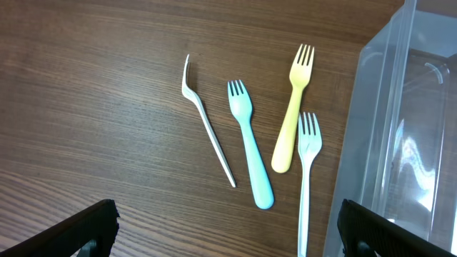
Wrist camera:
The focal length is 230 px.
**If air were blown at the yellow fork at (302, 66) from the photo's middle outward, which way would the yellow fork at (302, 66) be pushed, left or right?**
right

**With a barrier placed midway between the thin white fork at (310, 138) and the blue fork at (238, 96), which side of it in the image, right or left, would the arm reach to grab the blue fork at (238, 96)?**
left

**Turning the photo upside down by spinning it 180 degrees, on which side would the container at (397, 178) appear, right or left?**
left

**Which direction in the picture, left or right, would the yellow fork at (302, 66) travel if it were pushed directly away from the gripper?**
right

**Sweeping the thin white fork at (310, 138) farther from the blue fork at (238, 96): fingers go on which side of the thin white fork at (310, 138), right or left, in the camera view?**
left

